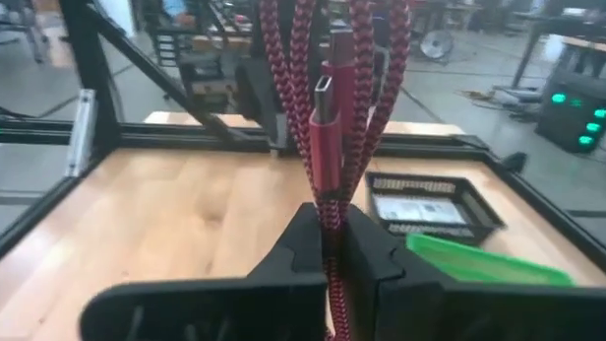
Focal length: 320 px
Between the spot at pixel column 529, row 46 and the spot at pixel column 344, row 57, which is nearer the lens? the spot at pixel column 344, row 57
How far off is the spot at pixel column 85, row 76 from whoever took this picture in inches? around 20.5 inches
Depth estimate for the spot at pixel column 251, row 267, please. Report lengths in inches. around 14.3 inches
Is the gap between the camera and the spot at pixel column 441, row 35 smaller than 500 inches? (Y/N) Y
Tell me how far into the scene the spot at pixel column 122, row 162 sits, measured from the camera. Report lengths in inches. around 21.5 inches
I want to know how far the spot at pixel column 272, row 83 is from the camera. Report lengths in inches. around 10.8 inches
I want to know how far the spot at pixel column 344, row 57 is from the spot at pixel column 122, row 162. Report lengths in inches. around 22.4 inches
